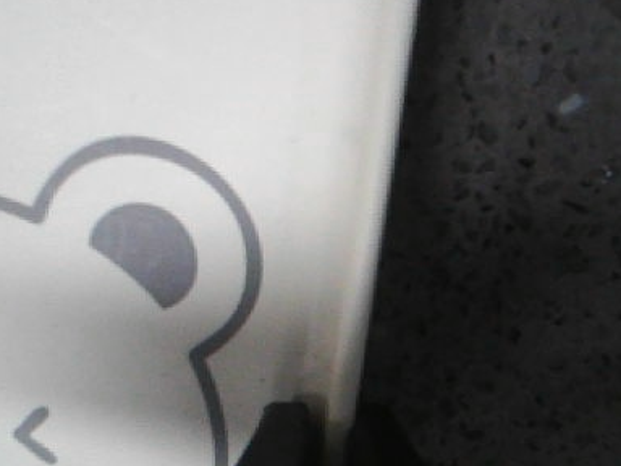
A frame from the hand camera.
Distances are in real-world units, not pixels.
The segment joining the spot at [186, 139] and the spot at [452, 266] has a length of 4.4 cm.
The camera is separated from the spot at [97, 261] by 12.8 cm.
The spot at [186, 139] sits 12.0 cm from the camera.
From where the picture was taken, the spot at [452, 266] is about 11.9 cm away.
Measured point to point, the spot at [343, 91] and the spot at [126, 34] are 3.2 cm apart.
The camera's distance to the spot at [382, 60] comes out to 11.3 cm.
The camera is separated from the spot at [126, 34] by 11.7 cm.
